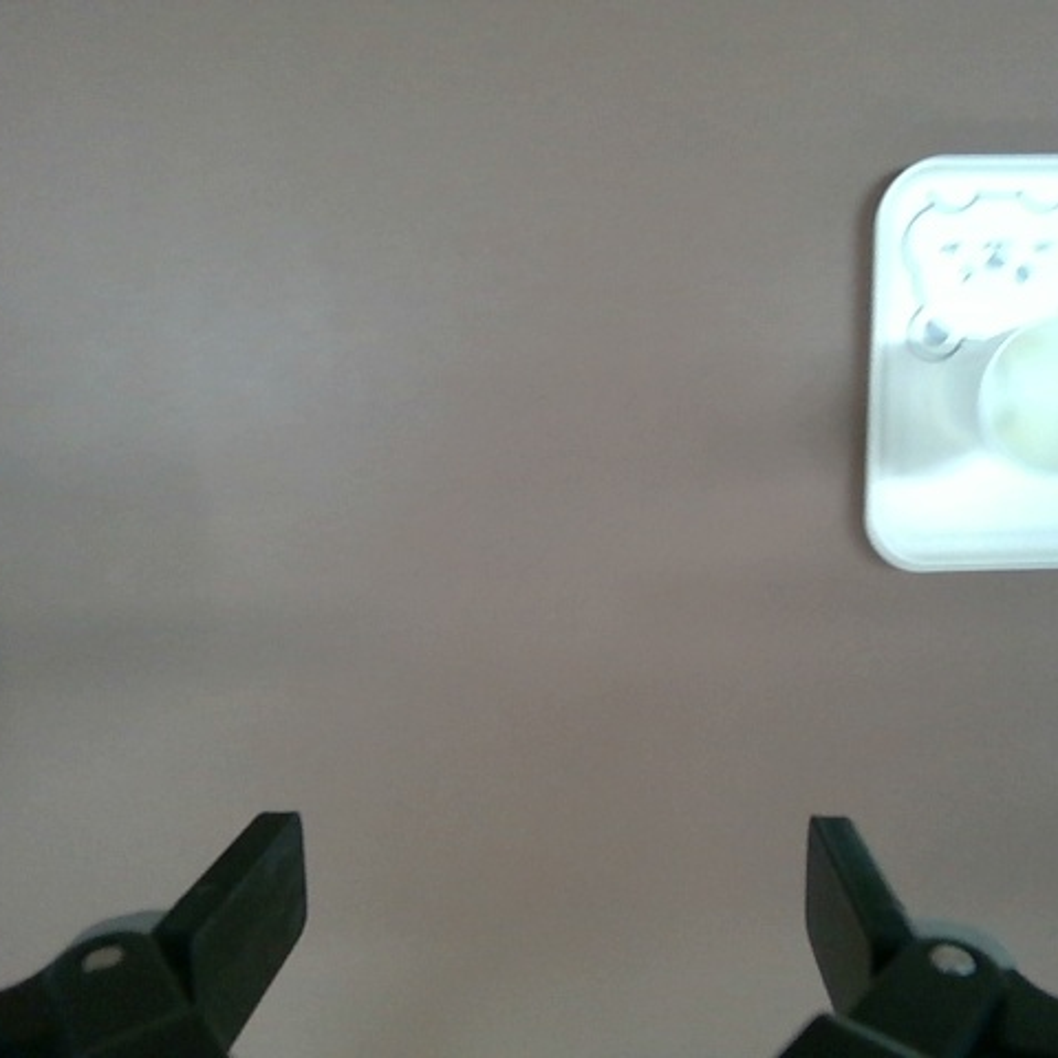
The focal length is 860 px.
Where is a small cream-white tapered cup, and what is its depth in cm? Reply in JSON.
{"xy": [1054, 397], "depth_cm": 47.3}
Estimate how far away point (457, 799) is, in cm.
51.5
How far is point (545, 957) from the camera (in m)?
0.54
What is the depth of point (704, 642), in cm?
50.1
